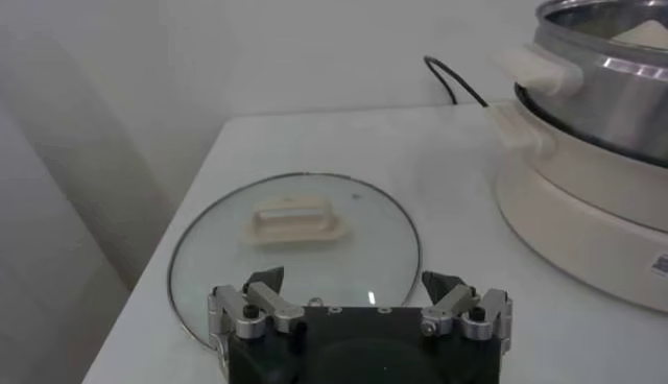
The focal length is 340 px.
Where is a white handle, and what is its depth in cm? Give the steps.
Position in the image: (294, 223)
Edges: (250, 222), (338, 216)
Size in pixels = √((338 − 250)² + (222 − 216)²) = 88 px
Real size ≈ 9.6 cm
Depth = focal length × real size ÷ size in pixels = 340 × 9.6 ÷ 88 = 37.1 cm
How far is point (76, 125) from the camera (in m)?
0.672
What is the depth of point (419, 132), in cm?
60.5
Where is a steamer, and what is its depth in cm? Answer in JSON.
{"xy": [594, 95], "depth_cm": 27.1}
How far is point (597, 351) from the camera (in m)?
0.294
